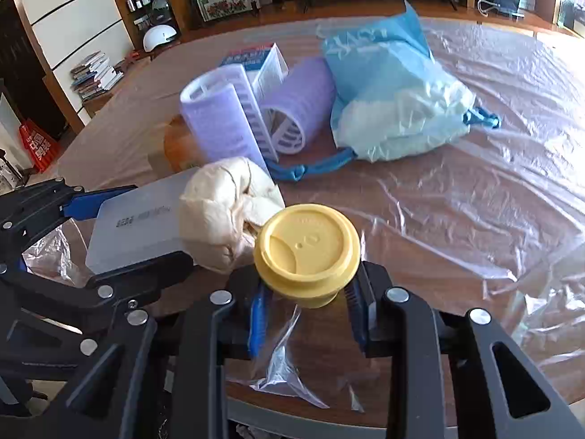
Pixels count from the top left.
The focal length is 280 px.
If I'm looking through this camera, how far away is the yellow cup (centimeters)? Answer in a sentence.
The yellow cup sits 8.9 centimeters from the camera.

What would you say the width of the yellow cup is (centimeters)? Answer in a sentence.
The yellow cup is roughly 3.5 centimeters across.

